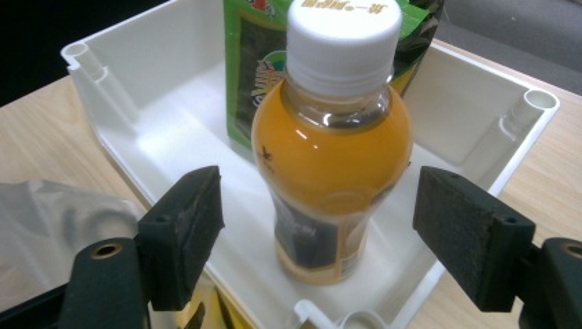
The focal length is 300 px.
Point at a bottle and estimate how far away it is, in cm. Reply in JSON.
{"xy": [332, 140], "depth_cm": 9.0}
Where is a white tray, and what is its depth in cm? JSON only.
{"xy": [146, 66], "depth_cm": 27.7}
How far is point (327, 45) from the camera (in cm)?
7.1
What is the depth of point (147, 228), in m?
0.06
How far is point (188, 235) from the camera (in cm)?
7.1
